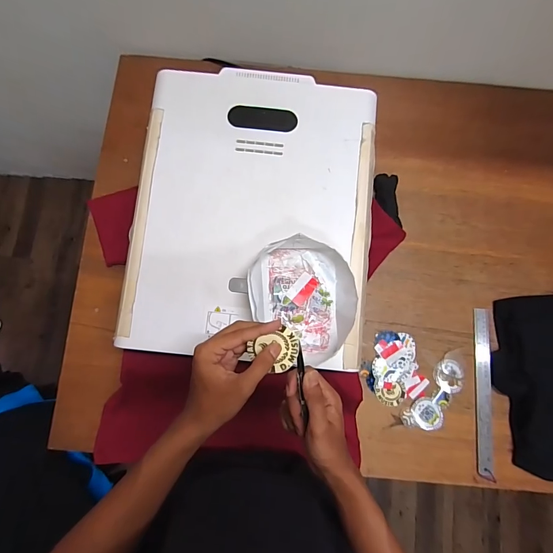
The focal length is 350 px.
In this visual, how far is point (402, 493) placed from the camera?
1.396 m

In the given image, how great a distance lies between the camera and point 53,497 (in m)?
0.717

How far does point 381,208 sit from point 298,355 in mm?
457

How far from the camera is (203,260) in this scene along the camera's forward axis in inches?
22.93

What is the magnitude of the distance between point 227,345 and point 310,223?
0.295 meters

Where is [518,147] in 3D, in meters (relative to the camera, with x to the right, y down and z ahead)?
(0.544, -0.288, 0.833)

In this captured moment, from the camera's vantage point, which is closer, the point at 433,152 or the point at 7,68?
the point at 433,152

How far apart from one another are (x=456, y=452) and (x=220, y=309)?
56.2 centimetres

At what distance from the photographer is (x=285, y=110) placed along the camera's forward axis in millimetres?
640

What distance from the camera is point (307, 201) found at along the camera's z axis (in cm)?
60.9

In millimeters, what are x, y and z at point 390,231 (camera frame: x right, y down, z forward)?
(240, -93, 758)

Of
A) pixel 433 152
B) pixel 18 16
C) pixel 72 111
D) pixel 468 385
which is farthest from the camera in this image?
pixel 72 111

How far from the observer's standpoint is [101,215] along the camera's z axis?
29.31 inches

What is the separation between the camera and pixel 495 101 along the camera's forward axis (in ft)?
2.765

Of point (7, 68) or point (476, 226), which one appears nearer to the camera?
point (476, 226)

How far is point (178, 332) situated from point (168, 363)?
10.7 centimetres

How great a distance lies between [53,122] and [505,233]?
6.104 ft

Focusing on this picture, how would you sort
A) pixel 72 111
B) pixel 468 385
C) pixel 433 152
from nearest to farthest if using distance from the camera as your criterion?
pixel 468 385 < pixel 433 152 < pixel 72 111

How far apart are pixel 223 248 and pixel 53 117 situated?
5.060 feet

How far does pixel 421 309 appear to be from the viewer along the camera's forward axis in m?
0.761

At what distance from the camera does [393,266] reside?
0.771 metres

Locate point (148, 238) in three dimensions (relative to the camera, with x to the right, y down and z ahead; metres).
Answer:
(-0.216, -0.063, 0.582)

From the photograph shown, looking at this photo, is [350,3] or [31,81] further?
[31,81]
